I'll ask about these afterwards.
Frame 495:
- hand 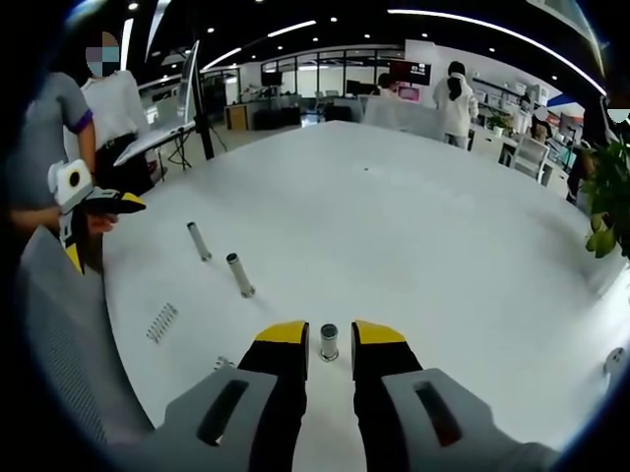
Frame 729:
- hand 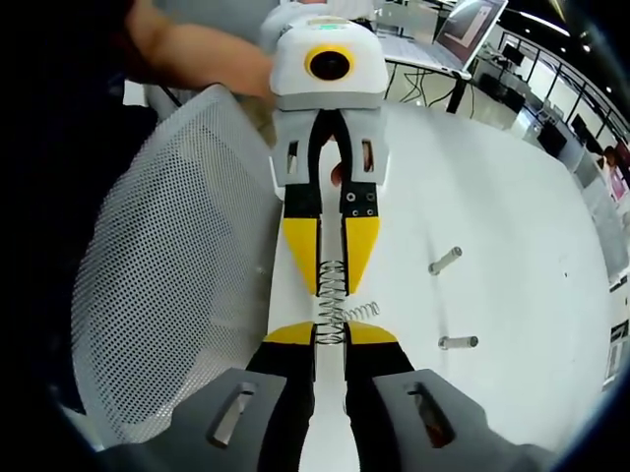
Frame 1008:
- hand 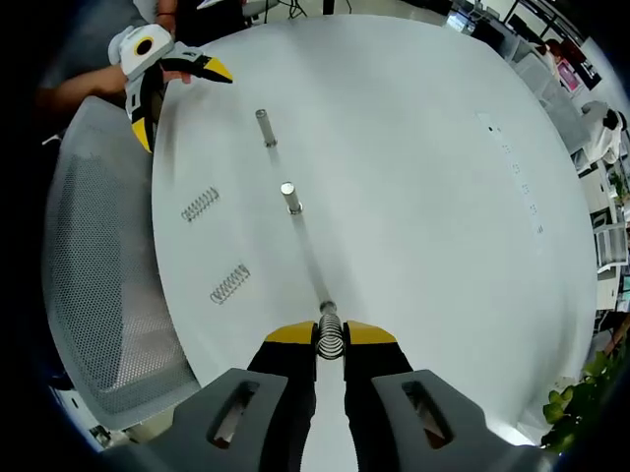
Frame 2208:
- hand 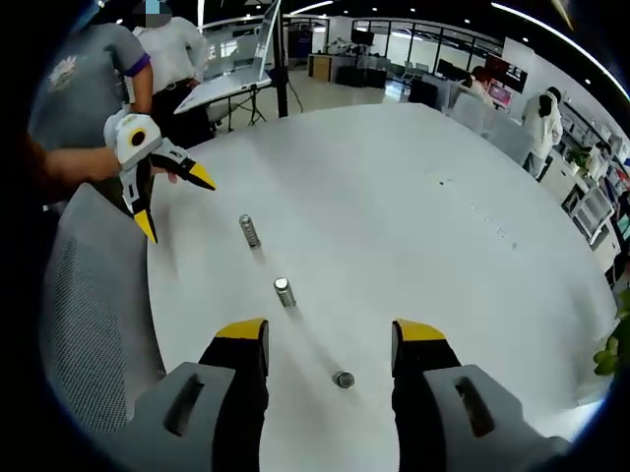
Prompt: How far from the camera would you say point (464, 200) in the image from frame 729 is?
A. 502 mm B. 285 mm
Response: B. 285 mm

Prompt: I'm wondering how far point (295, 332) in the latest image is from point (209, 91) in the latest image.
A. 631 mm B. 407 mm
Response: A. 631 mm

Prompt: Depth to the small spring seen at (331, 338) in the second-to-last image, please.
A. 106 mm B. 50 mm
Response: A. 106 mm

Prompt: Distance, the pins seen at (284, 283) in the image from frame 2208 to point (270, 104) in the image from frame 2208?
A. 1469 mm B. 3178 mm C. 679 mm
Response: B. 3178 mm

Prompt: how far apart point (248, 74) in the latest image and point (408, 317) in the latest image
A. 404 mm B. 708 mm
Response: B. 708 mm

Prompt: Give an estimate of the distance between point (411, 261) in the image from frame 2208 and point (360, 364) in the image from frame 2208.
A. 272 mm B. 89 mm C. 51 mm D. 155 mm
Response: D. 155 mm

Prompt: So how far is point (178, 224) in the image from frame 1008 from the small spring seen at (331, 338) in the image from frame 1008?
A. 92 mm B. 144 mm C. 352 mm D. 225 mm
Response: D. 225 mm

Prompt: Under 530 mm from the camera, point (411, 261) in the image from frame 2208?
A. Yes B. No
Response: A. Yes

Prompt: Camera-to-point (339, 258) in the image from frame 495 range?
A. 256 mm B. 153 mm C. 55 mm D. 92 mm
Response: A. 256 mm

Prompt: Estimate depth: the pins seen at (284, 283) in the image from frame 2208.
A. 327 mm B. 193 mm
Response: B. 193 mm

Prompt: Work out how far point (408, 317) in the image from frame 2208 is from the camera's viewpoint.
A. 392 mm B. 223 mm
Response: B. 223 mm

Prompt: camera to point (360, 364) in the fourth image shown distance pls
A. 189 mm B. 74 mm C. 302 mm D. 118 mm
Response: A. 189 mm

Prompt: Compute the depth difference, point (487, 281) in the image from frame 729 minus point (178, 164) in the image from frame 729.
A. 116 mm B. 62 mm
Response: B. 62 mm

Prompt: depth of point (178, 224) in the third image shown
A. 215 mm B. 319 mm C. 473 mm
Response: A. 215 mm

